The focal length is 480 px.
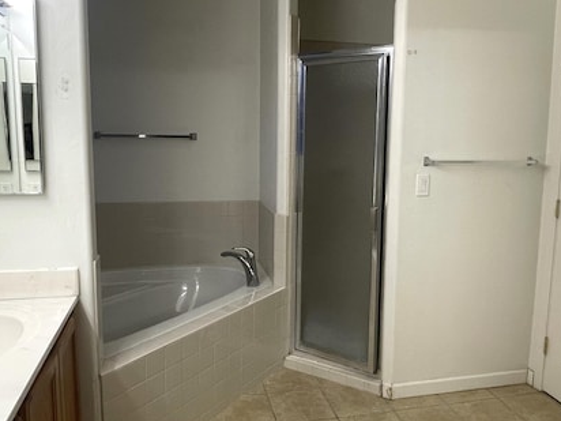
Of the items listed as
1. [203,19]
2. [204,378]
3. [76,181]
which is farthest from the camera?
[203,19]

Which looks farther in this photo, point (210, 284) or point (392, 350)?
point (210, 284)

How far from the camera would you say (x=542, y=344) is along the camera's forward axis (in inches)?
102

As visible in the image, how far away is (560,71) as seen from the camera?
2361mm

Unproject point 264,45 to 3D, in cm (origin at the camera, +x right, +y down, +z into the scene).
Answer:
(-10, -107, 307)

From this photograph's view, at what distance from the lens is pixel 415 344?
253 centimetres

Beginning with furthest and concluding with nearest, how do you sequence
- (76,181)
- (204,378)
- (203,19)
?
(203,19) → (204,378) → (76,181)

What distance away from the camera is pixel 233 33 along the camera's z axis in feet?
10.4

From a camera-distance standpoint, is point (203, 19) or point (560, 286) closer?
point (560, 286)

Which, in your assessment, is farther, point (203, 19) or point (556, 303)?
point (203, 19)

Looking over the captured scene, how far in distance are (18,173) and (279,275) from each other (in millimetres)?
1530

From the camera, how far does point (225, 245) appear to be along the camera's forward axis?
11.1ft

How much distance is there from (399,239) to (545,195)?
2.75 feet

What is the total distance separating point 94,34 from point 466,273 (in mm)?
2625

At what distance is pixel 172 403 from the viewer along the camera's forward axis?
2.14m

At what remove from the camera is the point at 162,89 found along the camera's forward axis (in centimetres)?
315

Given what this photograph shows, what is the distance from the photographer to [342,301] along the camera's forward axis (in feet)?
9.14

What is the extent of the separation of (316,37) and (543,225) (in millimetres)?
1913

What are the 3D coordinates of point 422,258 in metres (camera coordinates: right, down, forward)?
(0.74, 0.25, 2.46)

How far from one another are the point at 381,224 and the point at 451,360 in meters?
0.84

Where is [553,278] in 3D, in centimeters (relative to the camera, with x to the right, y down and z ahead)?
(145, 36, 249)

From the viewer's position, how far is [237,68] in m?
3.23

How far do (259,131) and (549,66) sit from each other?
179 cm
